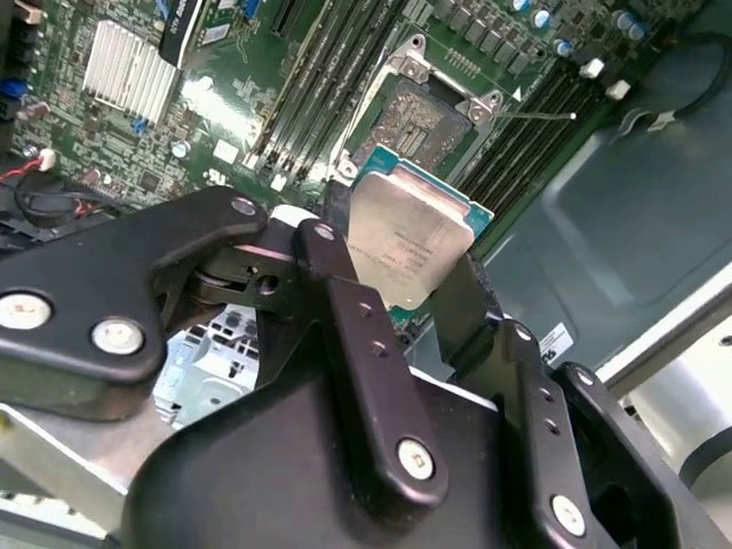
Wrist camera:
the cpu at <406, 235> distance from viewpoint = 14.6 cm
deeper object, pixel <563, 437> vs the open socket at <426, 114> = the open socket at <426, 114>
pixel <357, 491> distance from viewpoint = 6.0 cm
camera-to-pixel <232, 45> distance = 25.3 cm
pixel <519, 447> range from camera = 7.8 cm
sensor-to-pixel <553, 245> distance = 26.1 cm
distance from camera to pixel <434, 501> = 5.8 cm
